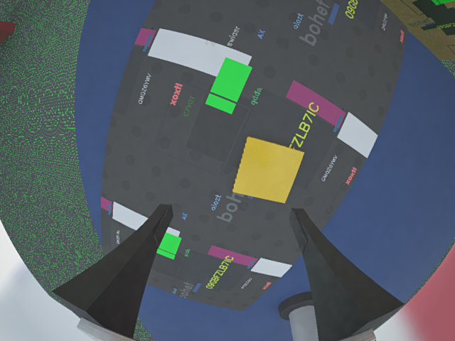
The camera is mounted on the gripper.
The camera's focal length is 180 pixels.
| the tile distance (gripper tips) | 7.1 centimeters |
| left-right and up-down from the tool axis to the point at [276, 84] | right: 4.0 centimeters, up: 9.0 centimeters |
| jaw tip to the point at [362, 208] distance | 19.7 centimeters |
| the point at [384, 150] sideways distance from gripper | right: 19.2 centimeters |
